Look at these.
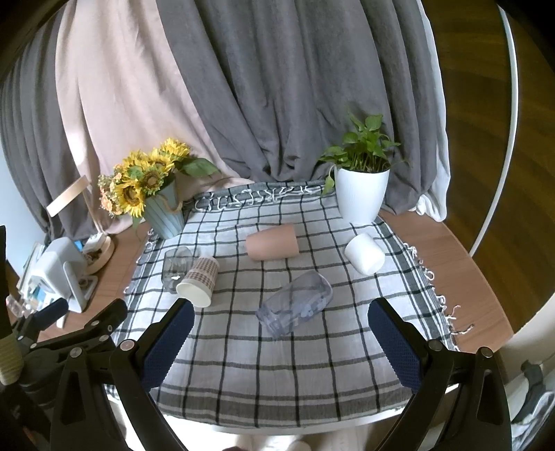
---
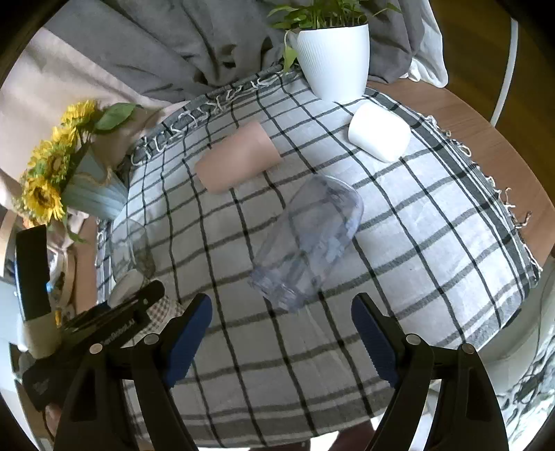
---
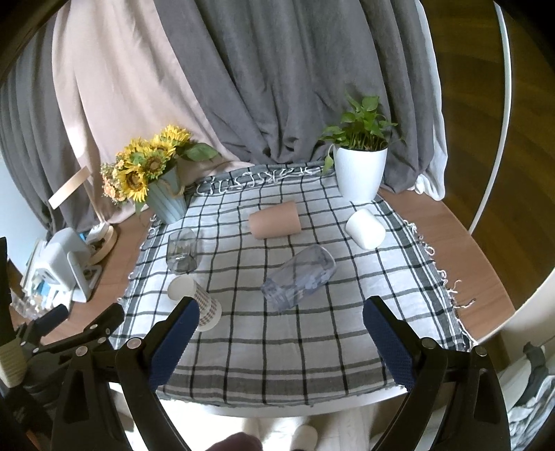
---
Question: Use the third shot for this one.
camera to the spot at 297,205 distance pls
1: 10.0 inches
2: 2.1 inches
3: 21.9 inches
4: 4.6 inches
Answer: 3: 21.9 inches

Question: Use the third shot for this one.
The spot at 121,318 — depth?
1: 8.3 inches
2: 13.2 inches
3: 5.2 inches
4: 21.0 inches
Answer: 3: 5.2 inches

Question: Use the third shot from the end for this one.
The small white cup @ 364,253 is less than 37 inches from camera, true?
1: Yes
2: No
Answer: 1: Yes

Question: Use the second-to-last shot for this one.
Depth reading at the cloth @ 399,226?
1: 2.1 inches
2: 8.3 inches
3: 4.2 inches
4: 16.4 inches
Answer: 2: 8.3 inches

